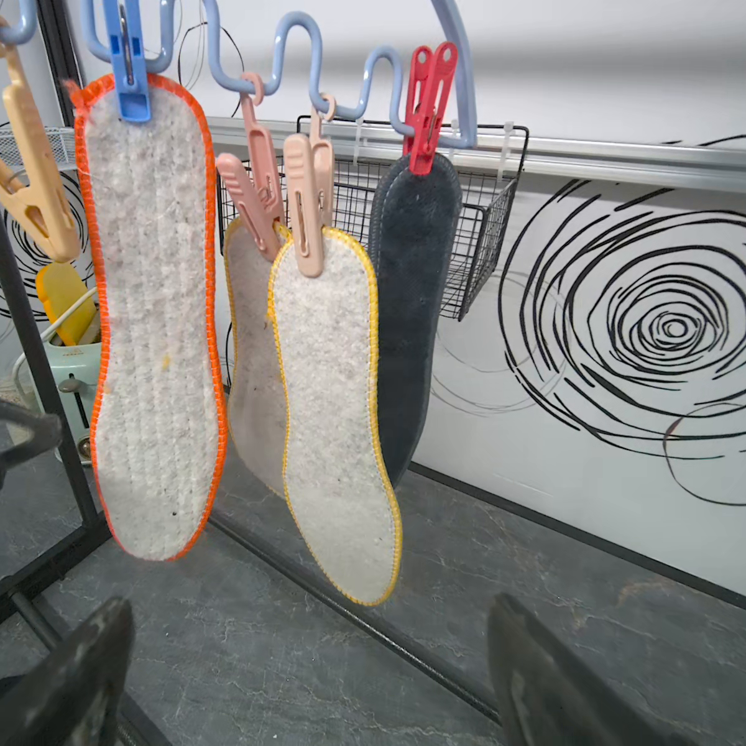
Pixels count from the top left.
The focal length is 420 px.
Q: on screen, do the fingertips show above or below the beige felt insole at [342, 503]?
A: Below.
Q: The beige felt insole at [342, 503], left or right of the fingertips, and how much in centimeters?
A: 1.7 cm right.
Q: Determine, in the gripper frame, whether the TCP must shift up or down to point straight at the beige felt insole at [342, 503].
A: Down.
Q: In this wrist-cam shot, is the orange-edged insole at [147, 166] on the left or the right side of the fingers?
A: Left.
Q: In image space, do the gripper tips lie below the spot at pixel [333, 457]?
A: Yes.
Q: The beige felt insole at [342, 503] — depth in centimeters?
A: 24.9 cm.
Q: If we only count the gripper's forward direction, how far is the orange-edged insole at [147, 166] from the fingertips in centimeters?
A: 14.0 cm.
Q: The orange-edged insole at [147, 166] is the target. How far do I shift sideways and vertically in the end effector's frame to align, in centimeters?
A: 7.5 cm left, 8.1 cm up.
